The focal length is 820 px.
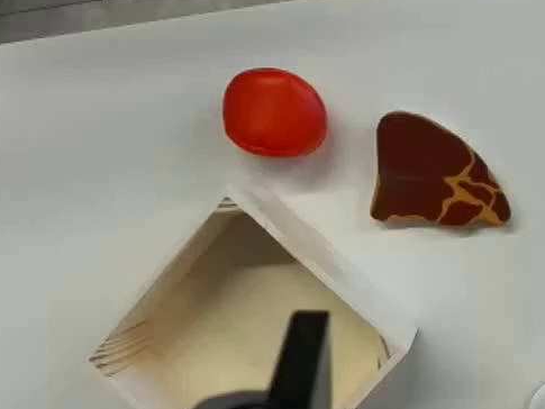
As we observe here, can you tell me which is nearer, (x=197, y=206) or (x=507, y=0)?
(x=507, y=0)

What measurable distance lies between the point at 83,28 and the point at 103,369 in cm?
106.7

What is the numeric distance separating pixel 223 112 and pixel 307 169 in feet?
0.203

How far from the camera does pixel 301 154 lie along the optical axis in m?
0.477

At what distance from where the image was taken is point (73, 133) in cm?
53.8

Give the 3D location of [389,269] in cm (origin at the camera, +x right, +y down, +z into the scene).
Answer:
(7.1, 3.9, 49.3)

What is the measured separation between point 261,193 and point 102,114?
117 mm

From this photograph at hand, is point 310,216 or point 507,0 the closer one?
point 507,0

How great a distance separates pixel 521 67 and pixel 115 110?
0.248 metres

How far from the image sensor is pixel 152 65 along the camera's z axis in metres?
0.521

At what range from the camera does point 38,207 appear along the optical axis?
0.548 m

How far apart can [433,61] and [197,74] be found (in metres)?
0.143

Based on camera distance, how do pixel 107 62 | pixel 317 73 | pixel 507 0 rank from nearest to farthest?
pixel 507 0 < pixel 317 73 < pixel 107 62

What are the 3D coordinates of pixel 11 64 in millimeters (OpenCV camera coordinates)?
(-158, -86, 544)

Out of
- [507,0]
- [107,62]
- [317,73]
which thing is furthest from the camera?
[107,62]

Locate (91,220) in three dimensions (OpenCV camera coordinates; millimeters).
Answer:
(-111, 11, 539)

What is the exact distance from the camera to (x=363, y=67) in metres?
0.488

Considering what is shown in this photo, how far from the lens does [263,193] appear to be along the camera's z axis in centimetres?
49.1

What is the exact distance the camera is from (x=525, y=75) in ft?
1.524

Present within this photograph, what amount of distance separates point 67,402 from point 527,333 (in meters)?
0.298

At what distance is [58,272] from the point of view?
0.548 metres

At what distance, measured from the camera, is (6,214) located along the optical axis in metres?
0.554

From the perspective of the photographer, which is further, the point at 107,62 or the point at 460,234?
the point at 107,62
